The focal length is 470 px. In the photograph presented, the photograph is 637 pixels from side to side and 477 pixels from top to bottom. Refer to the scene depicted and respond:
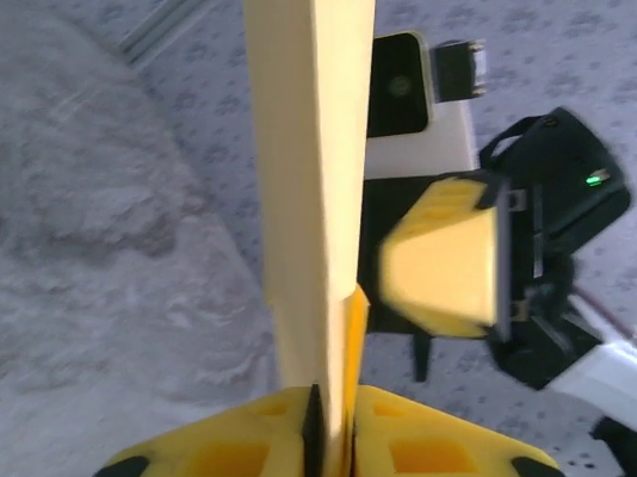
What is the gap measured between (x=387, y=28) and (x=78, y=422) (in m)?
0.677

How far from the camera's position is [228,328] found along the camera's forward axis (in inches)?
24.73

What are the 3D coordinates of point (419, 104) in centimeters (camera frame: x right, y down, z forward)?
(4.2, -5.5, 19.2)

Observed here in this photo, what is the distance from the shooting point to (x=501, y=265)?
0.479ft

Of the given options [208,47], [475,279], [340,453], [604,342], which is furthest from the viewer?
[208,47]

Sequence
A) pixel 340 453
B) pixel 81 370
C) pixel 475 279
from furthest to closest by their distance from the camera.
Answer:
pixel 81 370, pixel 475 279, pixel 340 453

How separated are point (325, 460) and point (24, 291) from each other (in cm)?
40.8

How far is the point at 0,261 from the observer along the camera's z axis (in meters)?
0.390

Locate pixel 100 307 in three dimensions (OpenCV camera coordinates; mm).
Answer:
(-213, 67, 458)

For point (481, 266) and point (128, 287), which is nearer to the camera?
point (481, 266)

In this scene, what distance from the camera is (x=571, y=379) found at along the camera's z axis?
0.316m

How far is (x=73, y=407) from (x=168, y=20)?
0.692 meters

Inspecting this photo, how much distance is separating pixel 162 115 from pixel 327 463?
879 mm

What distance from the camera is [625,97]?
64.4 centimetres

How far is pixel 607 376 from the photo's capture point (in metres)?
0.310

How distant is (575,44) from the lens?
66.0 centimetres

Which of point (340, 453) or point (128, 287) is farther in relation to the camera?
point (128, 287)

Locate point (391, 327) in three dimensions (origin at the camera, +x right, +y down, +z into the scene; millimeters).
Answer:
(32, 39, 204)

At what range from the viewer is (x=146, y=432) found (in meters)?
0.423

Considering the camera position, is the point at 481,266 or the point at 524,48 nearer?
the point at 481,266

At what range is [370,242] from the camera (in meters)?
0.205

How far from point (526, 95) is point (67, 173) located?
0.625 m

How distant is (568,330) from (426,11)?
1.948 ft
